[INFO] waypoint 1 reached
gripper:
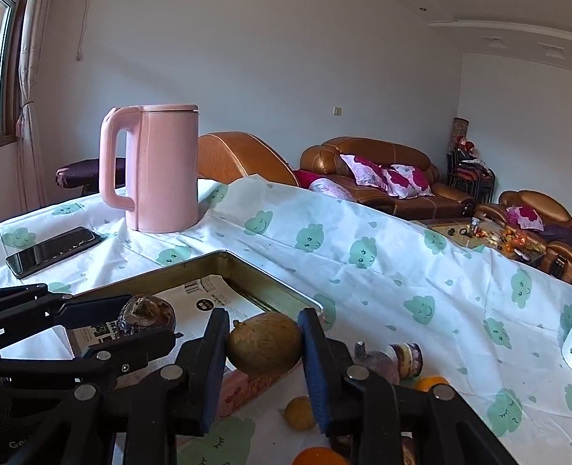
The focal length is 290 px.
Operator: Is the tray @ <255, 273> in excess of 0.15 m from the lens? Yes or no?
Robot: Yes.
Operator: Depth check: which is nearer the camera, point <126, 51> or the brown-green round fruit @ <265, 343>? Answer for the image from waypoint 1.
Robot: The brown-green round fruit @ <265, 343>.
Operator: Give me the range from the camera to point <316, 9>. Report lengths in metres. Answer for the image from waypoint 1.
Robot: Roughly 2.32 m.
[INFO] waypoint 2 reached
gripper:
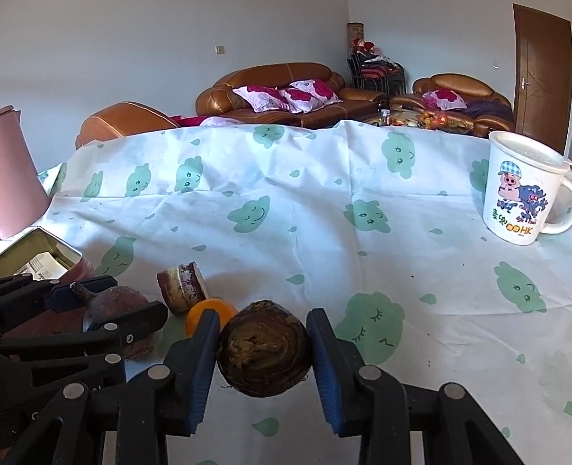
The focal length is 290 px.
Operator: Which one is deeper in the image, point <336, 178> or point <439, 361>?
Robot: Point <336, 178>.
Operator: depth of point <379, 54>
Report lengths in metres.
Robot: Roughly 3.67 m.
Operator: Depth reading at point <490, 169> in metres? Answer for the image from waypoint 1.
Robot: Roughly 3.53 m.
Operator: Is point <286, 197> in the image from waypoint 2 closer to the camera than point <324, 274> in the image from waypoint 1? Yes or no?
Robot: Yes.
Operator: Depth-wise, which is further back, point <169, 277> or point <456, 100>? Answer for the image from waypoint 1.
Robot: Point <456, 100>.
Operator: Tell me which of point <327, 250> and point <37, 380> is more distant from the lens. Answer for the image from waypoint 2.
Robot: Point <327, 250>.
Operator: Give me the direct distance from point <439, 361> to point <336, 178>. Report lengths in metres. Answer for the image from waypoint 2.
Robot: Roughly 0.25 m.
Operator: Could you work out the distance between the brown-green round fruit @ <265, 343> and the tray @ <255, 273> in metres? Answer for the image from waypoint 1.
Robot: Roughly 0.21 m.
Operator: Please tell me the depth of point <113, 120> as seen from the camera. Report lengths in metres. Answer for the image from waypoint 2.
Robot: Roughly 1.18 m.
